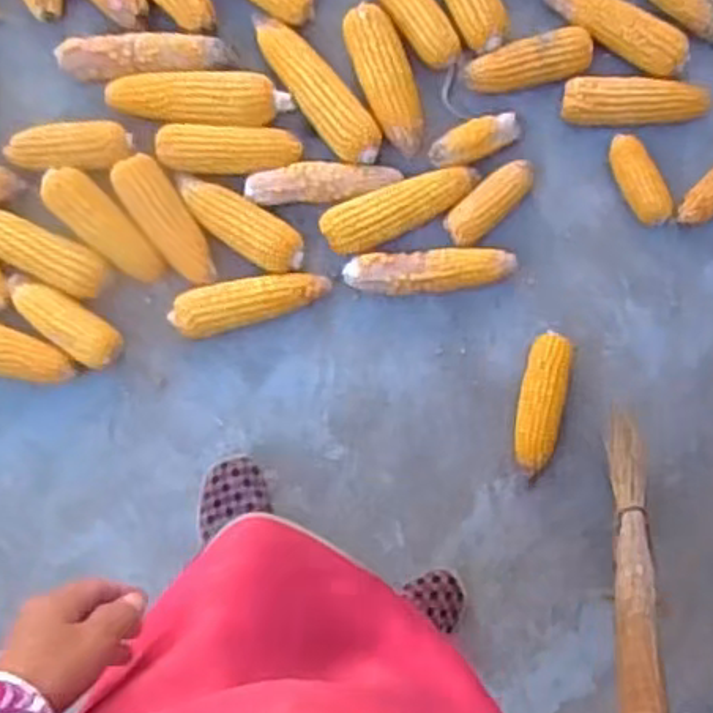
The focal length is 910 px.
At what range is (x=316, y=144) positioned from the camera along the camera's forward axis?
126.4cm

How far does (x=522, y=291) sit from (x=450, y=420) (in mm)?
195

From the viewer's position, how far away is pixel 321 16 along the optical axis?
122.6 centimetres

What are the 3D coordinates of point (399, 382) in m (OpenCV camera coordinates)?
(0.061, 0.035, 1.192)

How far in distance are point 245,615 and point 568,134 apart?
2.704 ft

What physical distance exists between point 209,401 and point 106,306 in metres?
0.172

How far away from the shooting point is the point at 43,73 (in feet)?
4.088

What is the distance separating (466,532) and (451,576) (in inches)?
2.46

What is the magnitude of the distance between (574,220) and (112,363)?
62.2cm

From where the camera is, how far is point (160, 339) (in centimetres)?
123.0

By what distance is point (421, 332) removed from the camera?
119.1 centimetres

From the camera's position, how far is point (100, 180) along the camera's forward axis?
1187 millimetres

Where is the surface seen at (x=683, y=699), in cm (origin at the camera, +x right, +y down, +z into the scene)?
(42.1, 44.1, 110.9)

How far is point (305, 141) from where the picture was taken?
1261 millimetres

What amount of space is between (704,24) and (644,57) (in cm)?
9.6

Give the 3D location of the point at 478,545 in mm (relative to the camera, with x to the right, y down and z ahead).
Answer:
(164, 248, 1180)

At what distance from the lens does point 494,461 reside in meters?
1.189

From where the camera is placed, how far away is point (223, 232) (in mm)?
1174

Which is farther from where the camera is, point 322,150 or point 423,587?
point 322,150
